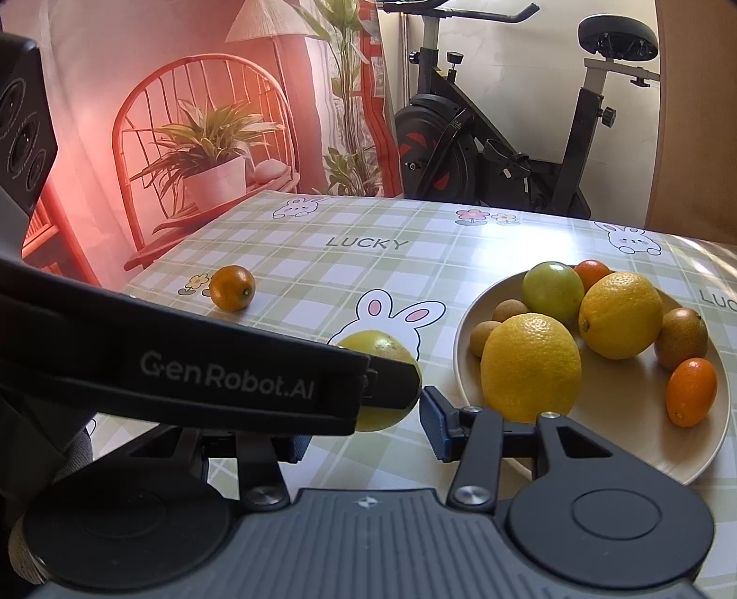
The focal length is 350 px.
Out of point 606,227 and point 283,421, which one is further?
point 606,227

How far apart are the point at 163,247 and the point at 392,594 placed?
72.3cm

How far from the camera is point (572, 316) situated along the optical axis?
205mm

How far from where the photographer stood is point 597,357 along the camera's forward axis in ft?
0.642

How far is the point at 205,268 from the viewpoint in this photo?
0.392 m

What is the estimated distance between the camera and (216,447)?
3.14 inches

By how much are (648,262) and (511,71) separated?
43.53 inches

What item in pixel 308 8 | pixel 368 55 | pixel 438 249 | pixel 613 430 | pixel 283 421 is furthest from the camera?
pixel 368 55

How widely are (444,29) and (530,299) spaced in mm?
1373

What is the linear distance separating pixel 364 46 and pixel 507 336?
1.063m

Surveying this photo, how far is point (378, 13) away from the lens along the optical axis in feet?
2.786

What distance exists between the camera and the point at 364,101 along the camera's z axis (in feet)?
3.209

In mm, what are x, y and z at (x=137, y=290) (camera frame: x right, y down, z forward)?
(-296, -13, 383)

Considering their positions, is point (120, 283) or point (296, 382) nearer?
point (296, 382)

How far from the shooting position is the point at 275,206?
0.528 meters

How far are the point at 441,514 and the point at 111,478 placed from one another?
65mm

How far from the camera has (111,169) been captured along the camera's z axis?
0.482 meters

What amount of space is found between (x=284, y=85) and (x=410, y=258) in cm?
59.6

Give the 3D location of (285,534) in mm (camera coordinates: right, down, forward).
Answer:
(-13, 37, 46)

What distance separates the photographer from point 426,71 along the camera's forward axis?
990 millimetres

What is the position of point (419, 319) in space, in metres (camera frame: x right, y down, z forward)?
(0.039, 0.015, 0.266)

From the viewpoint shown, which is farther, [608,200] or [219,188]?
[608,200]

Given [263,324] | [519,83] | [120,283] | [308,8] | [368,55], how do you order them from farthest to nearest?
[519,83] > [368,55] > [308,8] > [120,283] > [263,324]
